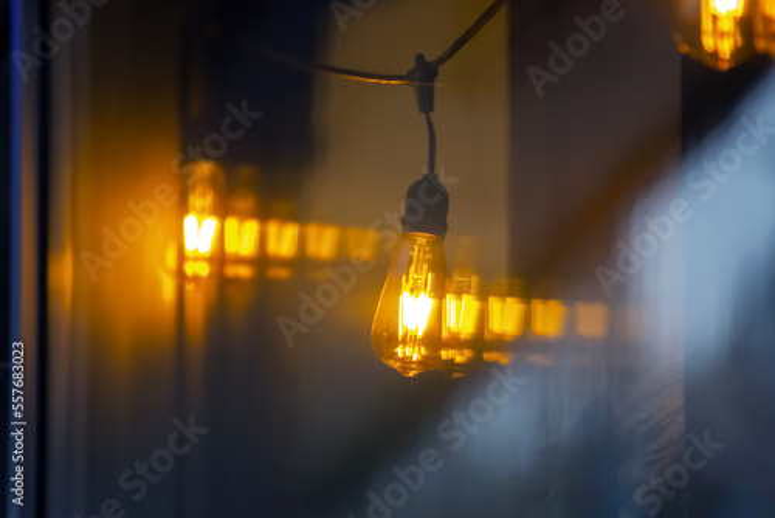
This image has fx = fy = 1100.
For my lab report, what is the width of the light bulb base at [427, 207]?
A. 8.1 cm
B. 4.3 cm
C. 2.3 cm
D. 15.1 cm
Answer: B. 4.3 cm
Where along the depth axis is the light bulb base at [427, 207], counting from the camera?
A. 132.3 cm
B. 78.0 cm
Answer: B. 78.0 cm
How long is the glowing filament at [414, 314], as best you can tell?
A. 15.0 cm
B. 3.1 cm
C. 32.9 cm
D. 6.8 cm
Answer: B. 3.1 cm
